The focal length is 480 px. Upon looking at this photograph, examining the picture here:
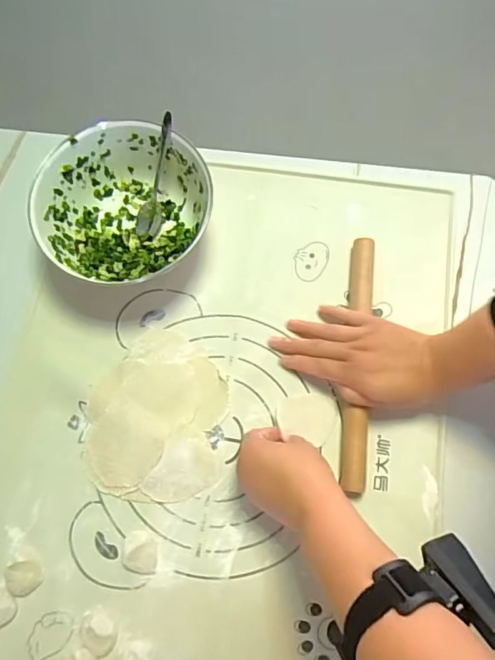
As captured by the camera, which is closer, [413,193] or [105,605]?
[105,605]

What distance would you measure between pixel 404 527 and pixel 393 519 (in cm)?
1.2

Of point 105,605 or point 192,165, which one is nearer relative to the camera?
point 105,605

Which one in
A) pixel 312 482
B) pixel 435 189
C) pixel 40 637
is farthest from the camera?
pixel 435 189

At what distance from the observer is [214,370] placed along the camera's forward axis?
21.67 inches

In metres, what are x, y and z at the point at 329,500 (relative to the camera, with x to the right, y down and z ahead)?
(0.067, 0.138, 0.388)

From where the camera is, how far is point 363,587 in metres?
0.326

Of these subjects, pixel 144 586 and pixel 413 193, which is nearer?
pixel 144 586

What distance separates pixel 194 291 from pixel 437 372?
0.940ft

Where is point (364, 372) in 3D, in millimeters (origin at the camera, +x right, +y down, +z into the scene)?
(120, 44, 491)

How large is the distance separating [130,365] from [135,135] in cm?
27.2

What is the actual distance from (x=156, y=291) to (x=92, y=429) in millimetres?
176

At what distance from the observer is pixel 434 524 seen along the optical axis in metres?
0.497

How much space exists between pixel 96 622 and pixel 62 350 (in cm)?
29.3

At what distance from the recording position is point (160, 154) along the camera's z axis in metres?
0.581

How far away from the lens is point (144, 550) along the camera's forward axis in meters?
0.500

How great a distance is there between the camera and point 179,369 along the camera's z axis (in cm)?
55.2

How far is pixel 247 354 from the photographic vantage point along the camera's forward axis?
0.555 m

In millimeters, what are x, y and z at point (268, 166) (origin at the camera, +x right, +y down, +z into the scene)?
(27, -213, 623)

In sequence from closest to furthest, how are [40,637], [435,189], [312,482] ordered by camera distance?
[312,482], [40,637], [435,189]

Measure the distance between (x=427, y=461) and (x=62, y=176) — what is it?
527 mm

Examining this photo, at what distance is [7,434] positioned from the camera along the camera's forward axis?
570 millimetres

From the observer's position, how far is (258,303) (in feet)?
1.881
